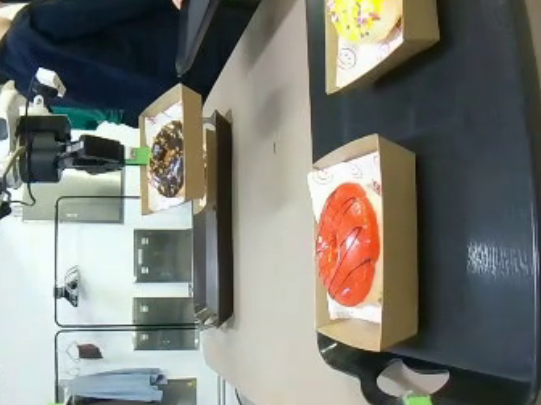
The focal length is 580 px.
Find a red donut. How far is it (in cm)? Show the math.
Pixel: (348, 229)
Edges: (347, 184), (347, 306)
Apparent size = 306 - 184 = 122 px
True size ≈ 8.7 cm
Distance from the camera = focal length × true size / apparent size = 580 × 8.7 / 122 = 41.4 cm
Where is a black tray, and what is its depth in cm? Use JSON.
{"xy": [459, 103], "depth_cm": 32.7}
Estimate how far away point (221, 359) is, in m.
1.056
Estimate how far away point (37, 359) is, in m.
4.114
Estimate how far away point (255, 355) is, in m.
0.817
